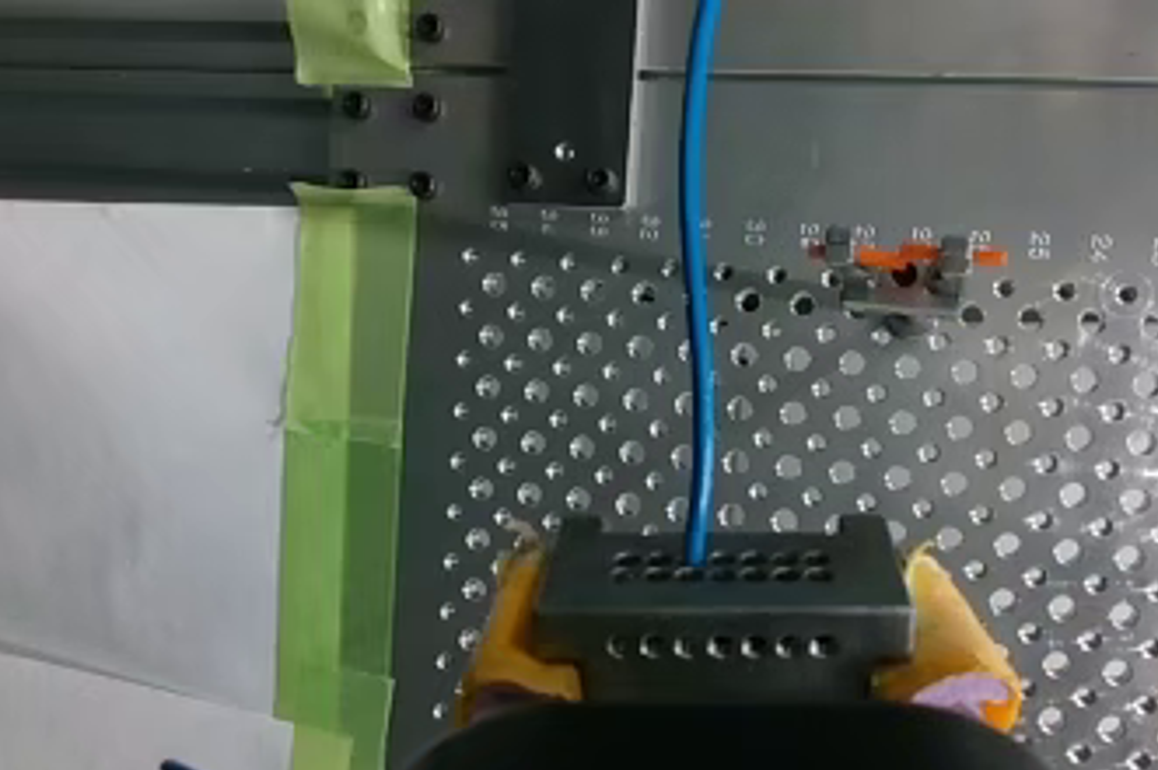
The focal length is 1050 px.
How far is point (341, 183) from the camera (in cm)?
41.8
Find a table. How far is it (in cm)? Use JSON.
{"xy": [1096, 526], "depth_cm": 37.0}
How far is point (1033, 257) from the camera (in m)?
0.368
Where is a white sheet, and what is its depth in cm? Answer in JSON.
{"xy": [117, 435], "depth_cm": 44.6}
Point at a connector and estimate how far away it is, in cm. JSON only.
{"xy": [722, 607], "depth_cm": 11.5}
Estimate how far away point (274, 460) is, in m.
0.430
